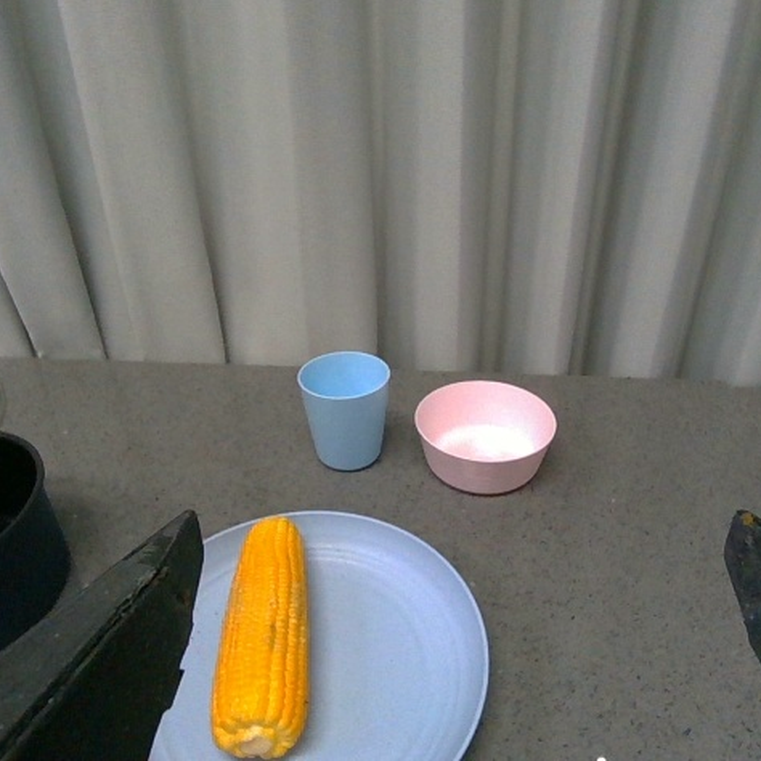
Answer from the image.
To point right at the corn, I need to shift 3.2 inches to the left and 9.2 inches down.
Lining up the fingers on the plate @ (395, 625) means moving them 0.4 inches to the left and 10.8 inches down.
The axial distance from the jaws to the plate @ (395, 625) is 8.0 inches.
